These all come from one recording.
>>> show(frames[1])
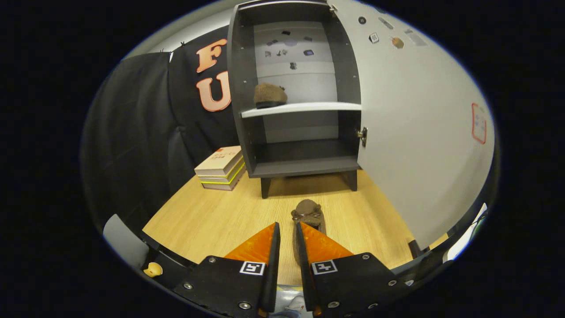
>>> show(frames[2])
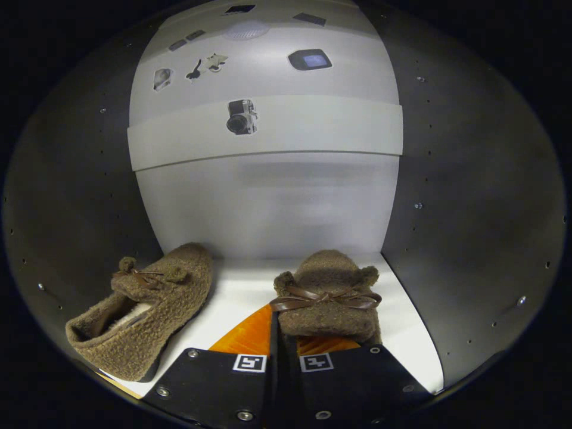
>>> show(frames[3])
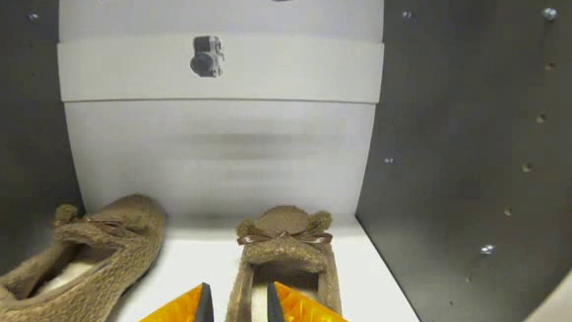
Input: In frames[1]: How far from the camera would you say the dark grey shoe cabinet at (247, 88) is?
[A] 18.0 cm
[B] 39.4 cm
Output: B
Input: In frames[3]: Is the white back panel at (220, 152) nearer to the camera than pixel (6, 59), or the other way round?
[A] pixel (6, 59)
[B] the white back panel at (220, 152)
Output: A
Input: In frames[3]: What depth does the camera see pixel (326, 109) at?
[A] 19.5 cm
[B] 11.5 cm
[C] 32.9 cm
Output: C
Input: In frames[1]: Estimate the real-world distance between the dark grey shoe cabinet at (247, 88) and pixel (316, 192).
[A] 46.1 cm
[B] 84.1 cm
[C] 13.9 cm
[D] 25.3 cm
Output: A
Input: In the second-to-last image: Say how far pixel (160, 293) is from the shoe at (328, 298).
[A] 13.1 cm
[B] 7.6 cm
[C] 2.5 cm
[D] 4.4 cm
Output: A
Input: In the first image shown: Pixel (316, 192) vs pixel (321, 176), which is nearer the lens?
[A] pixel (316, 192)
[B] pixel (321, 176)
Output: A
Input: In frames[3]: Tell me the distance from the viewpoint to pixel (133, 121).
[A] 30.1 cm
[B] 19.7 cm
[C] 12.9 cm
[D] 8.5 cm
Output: A
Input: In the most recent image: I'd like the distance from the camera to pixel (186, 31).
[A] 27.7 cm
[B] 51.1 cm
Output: A
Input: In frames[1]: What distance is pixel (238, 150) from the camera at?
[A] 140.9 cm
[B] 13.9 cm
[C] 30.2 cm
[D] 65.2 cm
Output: D
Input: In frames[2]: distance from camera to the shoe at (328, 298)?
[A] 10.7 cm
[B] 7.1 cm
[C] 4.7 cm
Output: A
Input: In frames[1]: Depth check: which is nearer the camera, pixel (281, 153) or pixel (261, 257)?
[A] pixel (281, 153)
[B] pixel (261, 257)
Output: B
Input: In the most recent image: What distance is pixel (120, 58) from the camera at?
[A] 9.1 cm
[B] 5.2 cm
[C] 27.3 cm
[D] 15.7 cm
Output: C
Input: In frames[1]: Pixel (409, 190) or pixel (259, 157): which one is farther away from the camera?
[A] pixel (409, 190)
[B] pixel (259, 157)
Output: B
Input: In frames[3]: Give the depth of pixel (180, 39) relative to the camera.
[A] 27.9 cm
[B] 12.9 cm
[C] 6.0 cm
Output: A
